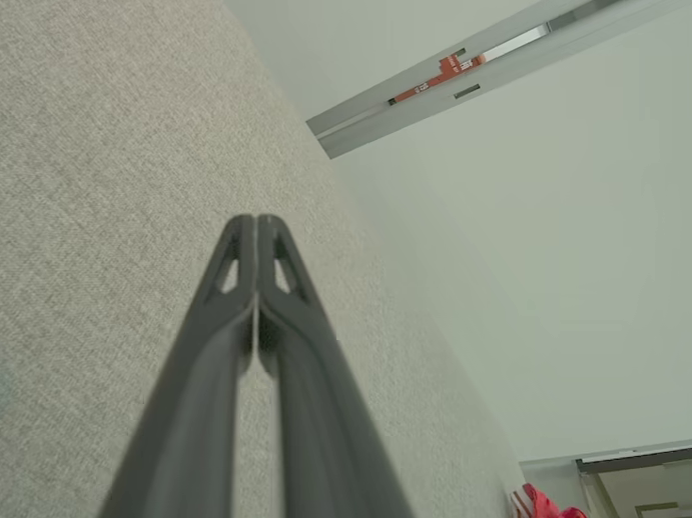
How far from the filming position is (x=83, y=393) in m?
0.155

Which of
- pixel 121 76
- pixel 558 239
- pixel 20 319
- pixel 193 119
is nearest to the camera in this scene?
pixel 20 319

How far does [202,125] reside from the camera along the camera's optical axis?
26.0cm

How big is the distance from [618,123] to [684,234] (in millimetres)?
236

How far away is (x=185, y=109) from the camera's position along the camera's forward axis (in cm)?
25.0

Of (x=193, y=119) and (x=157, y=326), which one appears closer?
(x=157, y=326)

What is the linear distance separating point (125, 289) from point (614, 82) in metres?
0.726

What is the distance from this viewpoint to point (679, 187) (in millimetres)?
803

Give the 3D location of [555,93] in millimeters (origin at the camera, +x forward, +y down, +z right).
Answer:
(716, -229, 282)

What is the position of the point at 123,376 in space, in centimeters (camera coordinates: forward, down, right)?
(17.0, 4.4, -8.0)

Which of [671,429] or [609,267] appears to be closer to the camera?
[609,267]

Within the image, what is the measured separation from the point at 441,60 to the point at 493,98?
0.305 ft

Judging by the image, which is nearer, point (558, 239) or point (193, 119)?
point (193, 119)

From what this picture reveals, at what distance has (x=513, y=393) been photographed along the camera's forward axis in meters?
1.148

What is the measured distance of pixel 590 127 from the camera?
0.745 metres

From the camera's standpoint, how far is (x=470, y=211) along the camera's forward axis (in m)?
0.850

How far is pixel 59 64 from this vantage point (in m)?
0.177

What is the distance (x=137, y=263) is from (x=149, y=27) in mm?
143

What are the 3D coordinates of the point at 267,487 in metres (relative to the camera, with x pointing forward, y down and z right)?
(0.223, 0.101, -0.035)

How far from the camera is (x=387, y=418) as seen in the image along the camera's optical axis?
1.172 feet

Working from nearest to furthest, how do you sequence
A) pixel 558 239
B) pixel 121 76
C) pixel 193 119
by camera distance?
1. pixel 121 76
2. pixel 193 119
3. pixel 558 239

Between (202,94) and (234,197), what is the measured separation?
67 mm

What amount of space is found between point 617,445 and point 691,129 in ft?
2.476
